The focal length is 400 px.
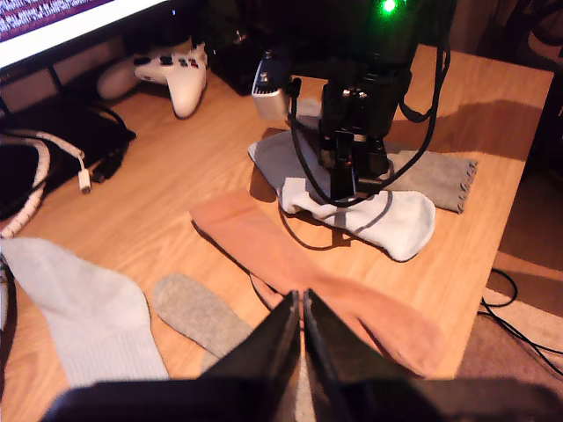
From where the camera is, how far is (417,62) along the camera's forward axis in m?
0.637

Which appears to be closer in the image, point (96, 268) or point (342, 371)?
point (342, 371)

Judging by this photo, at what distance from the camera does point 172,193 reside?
1.445ft

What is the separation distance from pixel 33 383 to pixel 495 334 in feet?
3.728

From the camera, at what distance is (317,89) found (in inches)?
23.13

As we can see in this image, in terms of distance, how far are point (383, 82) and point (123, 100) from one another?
0.429m

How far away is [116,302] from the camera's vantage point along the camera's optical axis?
1.092 ft

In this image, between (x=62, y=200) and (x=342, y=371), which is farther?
(x=62, y=200)

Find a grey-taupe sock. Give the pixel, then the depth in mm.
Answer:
(431, 176), 442 mm

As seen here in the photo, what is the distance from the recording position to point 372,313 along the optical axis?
320mm

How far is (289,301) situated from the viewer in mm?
121

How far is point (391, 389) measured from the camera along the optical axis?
5.6 cm

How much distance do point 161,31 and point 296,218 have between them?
0.376m

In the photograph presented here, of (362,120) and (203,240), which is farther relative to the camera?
(203,240)

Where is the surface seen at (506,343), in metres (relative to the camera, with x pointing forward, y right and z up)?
(1.091, 0.596, -0.348)

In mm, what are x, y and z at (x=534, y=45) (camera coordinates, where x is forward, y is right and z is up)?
(1194, 740, 512)

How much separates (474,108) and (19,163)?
0.574m

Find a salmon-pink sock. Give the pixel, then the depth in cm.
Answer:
(265, 247), 35.1 cm

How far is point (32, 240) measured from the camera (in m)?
0.344
